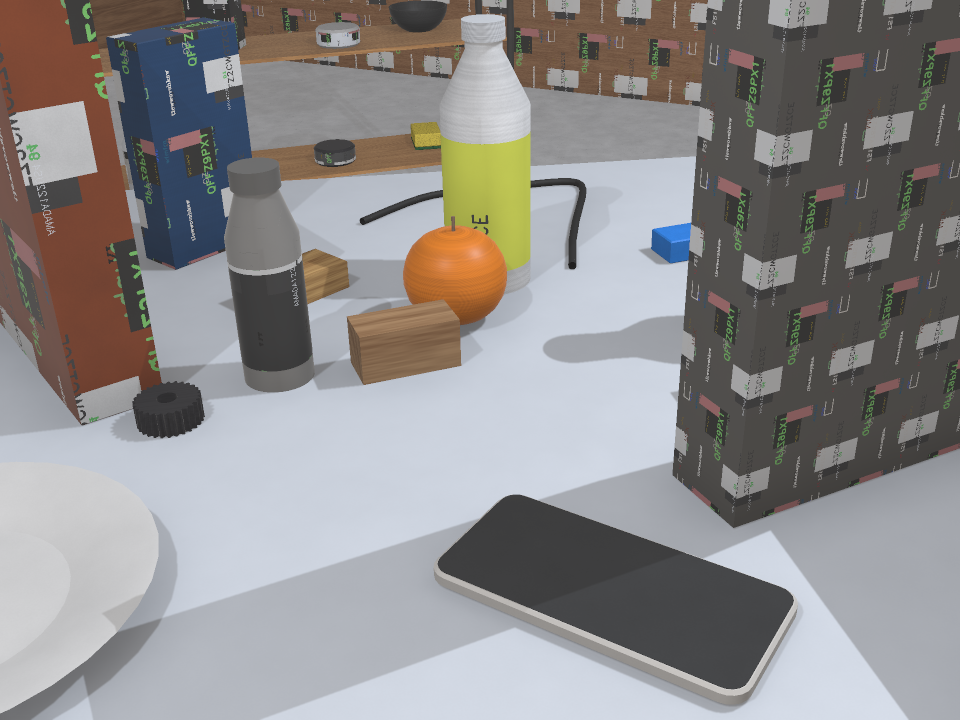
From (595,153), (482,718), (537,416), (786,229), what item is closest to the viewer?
(482,718)

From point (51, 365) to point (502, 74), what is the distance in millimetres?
349

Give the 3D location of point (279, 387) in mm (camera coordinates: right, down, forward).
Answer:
(-125, 17, 673)

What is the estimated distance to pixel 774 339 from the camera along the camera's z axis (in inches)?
19.53

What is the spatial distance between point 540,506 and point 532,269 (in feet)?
1.046

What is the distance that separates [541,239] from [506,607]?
0.453m

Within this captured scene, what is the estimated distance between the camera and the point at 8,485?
0.567 metres

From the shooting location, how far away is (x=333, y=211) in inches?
37.59

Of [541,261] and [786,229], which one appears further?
[541,261]

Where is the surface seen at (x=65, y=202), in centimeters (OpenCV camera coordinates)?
(-22.7, -8.6, 58.8)

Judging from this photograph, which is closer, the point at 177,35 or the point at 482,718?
the point at 482,718

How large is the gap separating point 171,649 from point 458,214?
39.3 cm

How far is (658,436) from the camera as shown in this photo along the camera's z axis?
2.031ft

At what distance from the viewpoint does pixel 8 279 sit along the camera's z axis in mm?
692

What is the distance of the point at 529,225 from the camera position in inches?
31.12

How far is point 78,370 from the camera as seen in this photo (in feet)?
2.062

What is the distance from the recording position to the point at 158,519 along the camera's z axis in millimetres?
560
